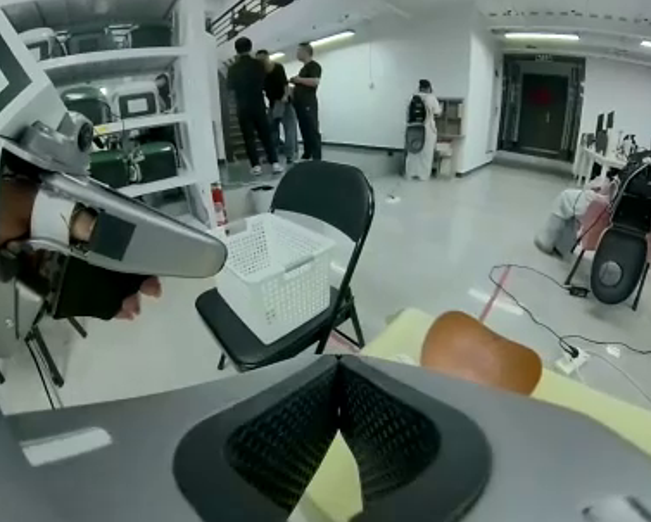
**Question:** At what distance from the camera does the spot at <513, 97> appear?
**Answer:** 423.5 cm

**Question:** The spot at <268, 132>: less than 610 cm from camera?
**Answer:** Yep

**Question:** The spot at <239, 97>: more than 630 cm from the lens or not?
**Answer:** Nope

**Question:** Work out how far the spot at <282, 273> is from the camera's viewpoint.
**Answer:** 57.1 cm

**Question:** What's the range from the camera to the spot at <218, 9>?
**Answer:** 521.0 cm

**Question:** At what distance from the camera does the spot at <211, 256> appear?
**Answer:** 15.1 cm

